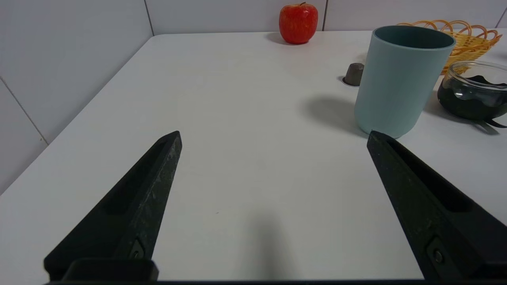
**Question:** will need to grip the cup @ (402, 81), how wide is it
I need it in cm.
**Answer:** About 6.9 centimetres

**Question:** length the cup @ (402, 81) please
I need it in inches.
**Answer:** About 4.7 inches

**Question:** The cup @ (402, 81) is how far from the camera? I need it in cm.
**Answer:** About 23.2 centimetres

